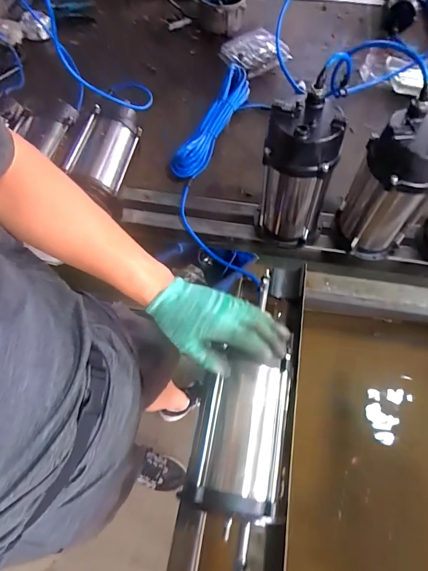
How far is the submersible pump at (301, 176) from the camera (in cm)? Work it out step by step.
Opposite edges: (313, 87), (283, 244)
Real size: about 28.8 cm
Size in pixels = sqrt((313 - 283)^2 + (244 - 87)^2) = 160 px
Focal length: about 340 px
Depth = focal length * real size / size in pixels = 340 * 28.8 / 160 = 61.2 cm
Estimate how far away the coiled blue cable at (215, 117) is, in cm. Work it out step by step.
Opposite edges: (245, 71), (178, 179)
Real size: about 31.4 cm
Size in pixels = sqrt((245 - 178)^2 + (179 - 71)^2) = 127 px
Depth = focal length * real size / size in pixels = 340 * 31.4 / 127 = 84.1 cm
